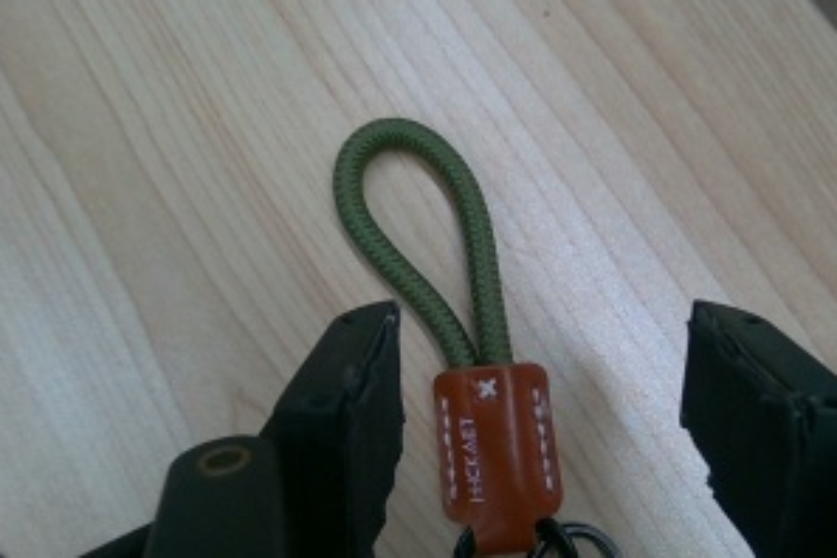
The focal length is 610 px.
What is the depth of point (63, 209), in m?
0.15
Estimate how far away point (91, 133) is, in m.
0.15
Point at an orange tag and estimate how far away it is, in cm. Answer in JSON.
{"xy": [500, 460], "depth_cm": 12.9}
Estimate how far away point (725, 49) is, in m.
0.16
